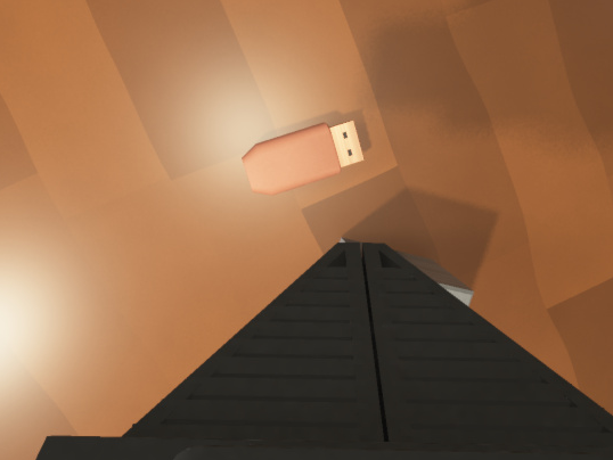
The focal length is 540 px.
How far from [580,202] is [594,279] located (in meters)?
0.03

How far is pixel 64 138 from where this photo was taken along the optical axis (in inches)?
6.85

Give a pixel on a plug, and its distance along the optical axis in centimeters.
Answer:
[301,157], 17.8 centimeters

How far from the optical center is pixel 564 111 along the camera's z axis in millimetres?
200

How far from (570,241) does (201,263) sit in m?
0.14

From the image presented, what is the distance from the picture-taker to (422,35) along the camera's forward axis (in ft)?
0.60

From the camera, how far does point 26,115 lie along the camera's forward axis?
17.1 cm

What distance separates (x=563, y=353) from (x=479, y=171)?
0.09 metres

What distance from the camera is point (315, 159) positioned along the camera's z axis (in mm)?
179

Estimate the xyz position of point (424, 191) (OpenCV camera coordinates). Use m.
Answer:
(0.044, -0.014, 0.198)

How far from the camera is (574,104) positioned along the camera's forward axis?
0.655 feet

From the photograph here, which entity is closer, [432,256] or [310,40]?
[310,40]

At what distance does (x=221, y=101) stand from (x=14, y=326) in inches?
4.12

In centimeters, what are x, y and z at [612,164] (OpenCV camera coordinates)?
(12.0, -2.6, 20.8)

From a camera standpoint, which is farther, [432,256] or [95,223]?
[432,256]

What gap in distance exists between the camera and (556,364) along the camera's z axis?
0.744 feet

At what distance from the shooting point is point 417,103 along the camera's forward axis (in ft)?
0.62
